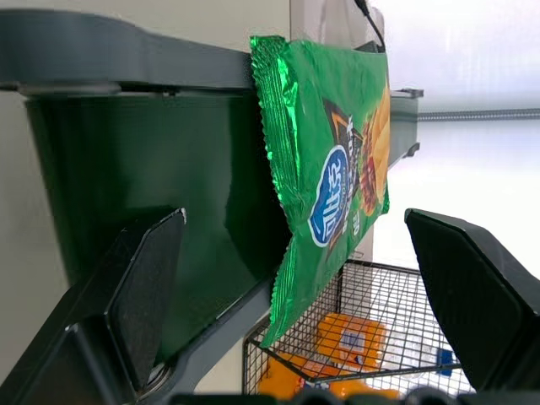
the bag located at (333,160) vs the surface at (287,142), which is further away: bag located at (333,160)
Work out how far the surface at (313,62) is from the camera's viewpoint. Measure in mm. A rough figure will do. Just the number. 121
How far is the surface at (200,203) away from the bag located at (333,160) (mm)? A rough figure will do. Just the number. 63
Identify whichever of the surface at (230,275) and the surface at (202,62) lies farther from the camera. surface at (230,275)
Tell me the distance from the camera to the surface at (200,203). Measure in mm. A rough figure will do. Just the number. 107
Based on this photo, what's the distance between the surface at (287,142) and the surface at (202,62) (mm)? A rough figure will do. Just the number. 38
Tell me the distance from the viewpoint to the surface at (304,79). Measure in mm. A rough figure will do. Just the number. 116
